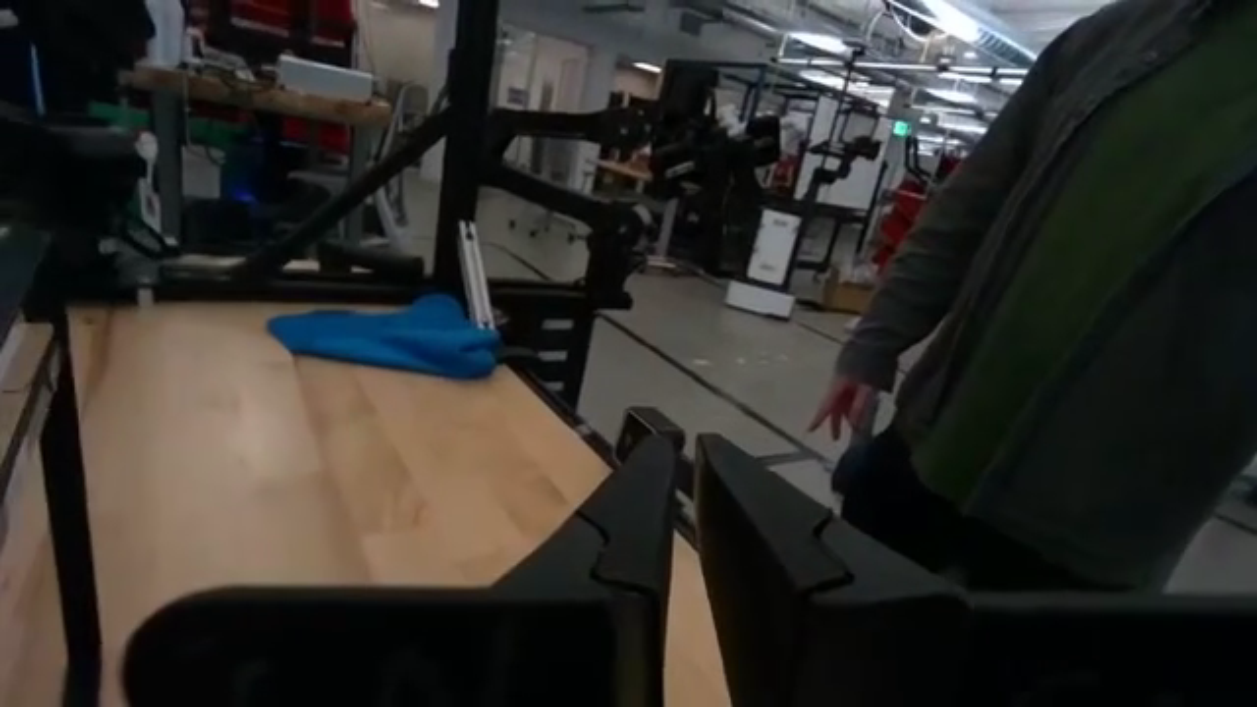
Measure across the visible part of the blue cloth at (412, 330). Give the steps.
Physical span ≈ 20.5 cm
Edges: (305, 314), (497, 344)
Apparent span = sqrt((497 - 305)^2 + (344 - 314)^2) = 194 px
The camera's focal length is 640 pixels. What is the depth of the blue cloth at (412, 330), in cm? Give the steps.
Distance = focal length * physical span / apparent span = 640 * 20.5 / 194 = 67.6 cm
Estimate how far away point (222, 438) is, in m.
0.429
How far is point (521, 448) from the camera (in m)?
0.498
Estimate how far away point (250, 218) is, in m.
2.611
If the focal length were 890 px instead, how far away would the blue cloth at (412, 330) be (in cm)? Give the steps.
Distance = focal length * physical span / apparent span = 890 * 20.5 / 194 = 94.0 cm
